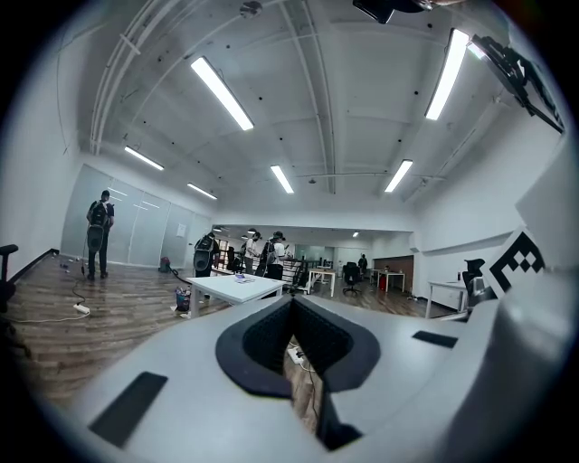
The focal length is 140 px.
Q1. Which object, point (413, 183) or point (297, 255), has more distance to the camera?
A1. point (297, 255)

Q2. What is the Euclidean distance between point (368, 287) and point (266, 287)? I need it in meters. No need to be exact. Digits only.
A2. 5.6

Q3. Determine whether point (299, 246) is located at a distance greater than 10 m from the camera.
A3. no

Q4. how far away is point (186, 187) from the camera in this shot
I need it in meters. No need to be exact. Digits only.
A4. 4.3

